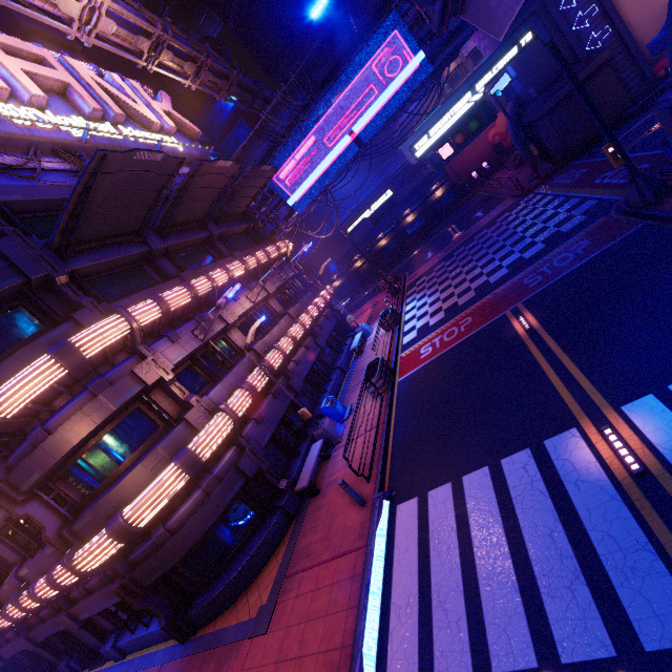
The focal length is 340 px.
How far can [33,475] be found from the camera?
9.74m

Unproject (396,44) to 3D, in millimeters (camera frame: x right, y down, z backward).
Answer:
(4060, -19593, -22594)

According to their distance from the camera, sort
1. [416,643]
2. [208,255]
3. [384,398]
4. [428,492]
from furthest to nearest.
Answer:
[208,255] > [384,398] > [428,492] > [416,643]

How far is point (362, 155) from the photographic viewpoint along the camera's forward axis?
2772 cm

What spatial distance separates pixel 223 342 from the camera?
16.1 m

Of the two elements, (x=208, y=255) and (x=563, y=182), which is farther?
(x=563, y=182)

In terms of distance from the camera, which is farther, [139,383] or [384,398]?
[384,398]

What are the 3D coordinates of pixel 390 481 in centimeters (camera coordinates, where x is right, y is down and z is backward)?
(166, 446, -1031)

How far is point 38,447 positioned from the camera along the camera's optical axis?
962 centimetres

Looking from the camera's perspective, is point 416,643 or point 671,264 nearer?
point 416,643

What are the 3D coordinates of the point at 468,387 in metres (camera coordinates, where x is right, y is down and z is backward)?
(4.39, 1.72, -11.12)

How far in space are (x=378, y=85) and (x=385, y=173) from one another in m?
22.6

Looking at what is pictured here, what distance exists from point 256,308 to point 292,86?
579 inches

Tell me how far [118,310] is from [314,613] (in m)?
10.4

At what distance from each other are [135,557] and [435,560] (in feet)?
31.2

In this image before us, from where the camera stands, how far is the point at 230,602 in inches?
429

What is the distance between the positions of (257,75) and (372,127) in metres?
64.6

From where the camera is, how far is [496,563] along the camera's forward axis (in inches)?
245

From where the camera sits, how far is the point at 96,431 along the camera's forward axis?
1024 centimetres

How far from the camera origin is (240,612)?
10266 millimetres

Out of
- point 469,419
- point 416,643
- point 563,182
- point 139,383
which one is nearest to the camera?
point 416,643

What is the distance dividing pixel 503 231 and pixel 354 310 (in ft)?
68.4

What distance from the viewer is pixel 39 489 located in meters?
10.4
